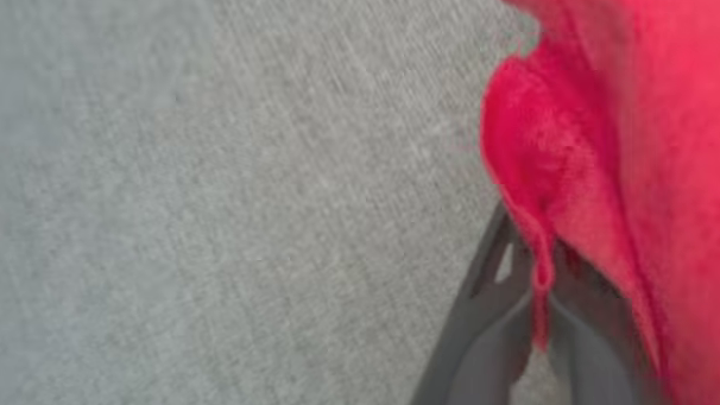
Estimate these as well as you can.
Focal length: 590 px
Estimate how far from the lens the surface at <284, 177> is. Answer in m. 0.142m, roughly.
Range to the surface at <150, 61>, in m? Roughly 0.160m from the viewpoint.
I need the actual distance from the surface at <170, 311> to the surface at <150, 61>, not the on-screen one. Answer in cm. ~6.2cm
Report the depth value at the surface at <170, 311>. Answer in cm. Around 15.0cm.
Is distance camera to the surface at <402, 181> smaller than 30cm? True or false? true
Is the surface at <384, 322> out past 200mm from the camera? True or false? false
